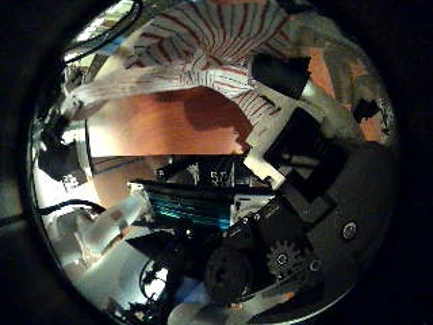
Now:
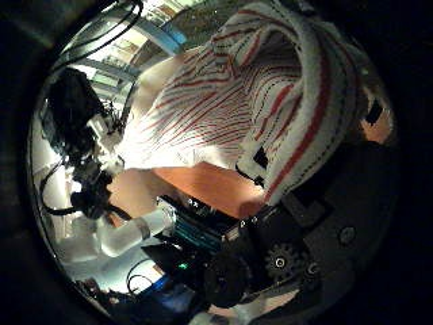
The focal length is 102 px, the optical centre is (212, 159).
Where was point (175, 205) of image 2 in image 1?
[143, 182]
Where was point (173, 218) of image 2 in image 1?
[146, 197]
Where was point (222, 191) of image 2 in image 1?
[158, 129]
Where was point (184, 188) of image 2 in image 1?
[132, 151]
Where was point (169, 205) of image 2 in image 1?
[137, 184]
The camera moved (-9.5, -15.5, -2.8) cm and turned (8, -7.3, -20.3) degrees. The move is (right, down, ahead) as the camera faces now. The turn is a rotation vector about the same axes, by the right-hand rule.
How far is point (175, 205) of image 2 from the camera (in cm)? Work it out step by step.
In image 1: (143, 182)
Lens distortion: too large to triangulate
Depth by eye ≈ 41.7 cm
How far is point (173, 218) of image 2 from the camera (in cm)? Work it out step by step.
In image 1: (146, 197)
Lens distortion: too large to triangulate
Depth by eye ≈ 39.4 cm
